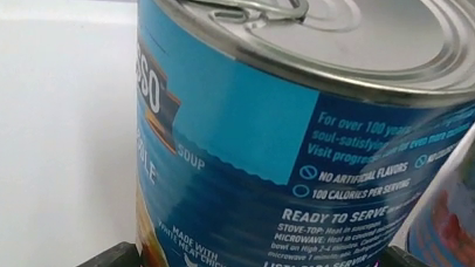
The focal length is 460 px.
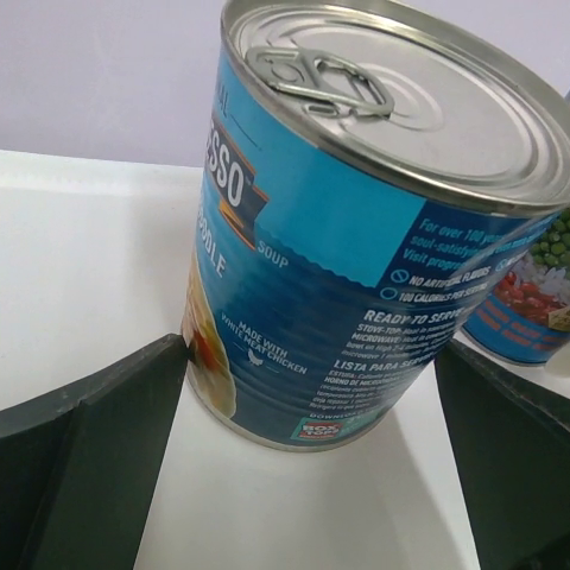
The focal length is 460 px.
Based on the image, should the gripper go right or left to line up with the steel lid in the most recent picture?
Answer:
right
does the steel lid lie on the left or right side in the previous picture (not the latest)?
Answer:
right
